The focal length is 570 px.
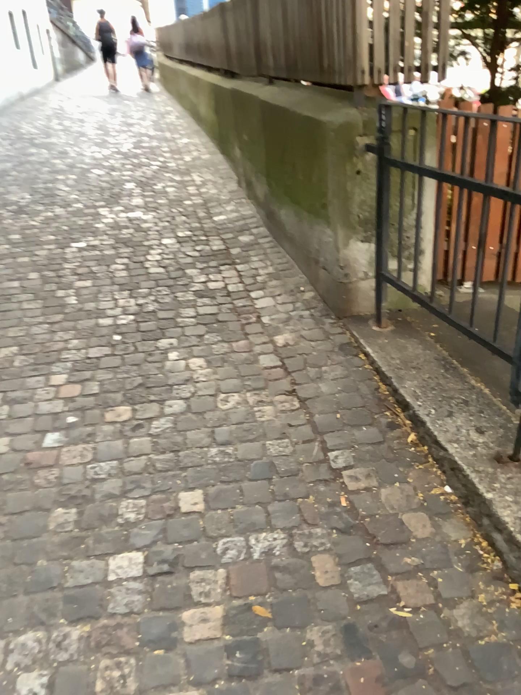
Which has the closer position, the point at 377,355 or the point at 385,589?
the point at 385,589

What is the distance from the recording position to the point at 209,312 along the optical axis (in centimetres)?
298

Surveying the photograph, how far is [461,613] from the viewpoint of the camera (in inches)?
56.5

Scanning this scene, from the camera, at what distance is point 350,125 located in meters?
2.44

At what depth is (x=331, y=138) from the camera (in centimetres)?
250

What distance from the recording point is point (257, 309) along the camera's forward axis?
2979mm

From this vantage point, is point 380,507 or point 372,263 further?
point 372,263

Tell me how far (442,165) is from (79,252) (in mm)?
2357

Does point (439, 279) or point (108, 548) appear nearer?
point (108, 548)

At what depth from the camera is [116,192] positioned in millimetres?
4980

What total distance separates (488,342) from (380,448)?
1.75 feet

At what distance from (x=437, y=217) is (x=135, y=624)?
2019mm

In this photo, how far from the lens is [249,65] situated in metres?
4.20

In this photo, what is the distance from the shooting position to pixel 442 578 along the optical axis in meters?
1.52

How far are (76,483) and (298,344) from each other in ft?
3.87

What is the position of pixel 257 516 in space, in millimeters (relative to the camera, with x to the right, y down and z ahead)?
(-11, 519, 1749)

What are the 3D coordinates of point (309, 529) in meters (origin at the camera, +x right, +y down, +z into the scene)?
(0.14, 0.54, 1.70)

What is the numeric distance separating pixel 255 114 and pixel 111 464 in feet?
8.67

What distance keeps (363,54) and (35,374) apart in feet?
6.39

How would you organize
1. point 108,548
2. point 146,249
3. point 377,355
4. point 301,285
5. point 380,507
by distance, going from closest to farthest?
point 108,548
point 380,507
point 377,355
point 301,285
point 146,249

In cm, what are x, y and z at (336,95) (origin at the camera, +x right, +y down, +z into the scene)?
(36, -120, 276)

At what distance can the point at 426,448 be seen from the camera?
1.97 metres

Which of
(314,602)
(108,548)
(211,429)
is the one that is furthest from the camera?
(211,429)
